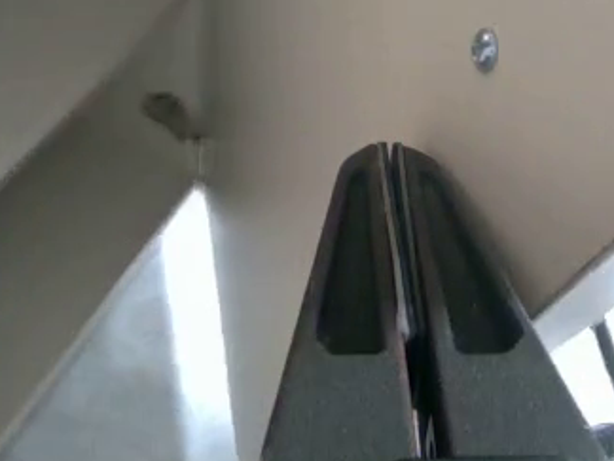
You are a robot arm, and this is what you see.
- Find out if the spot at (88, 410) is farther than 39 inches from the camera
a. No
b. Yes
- a. No
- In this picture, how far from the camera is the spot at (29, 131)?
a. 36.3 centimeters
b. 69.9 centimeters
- a. 36.3 centimeters
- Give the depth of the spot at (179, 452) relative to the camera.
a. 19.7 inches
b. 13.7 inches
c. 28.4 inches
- c. 28.4 inches
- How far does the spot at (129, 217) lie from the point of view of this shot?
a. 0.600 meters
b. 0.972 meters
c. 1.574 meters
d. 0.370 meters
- a. 0.600 meters
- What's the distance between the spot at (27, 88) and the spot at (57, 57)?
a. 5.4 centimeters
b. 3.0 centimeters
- b. 3.0 centimeters
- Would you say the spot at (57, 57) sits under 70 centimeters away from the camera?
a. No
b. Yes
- b. Yes
